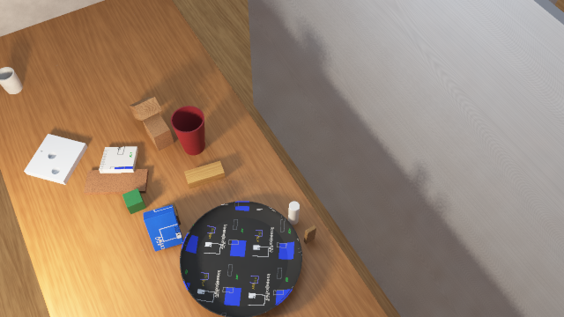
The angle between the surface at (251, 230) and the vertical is 90 deg.
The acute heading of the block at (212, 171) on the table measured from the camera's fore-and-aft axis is 68 deg.
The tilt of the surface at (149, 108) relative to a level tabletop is 43 deg.
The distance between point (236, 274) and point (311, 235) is 18 cm.
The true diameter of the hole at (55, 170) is 2 cm.
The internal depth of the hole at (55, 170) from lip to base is 1 cm.
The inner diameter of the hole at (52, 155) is 2 cm.
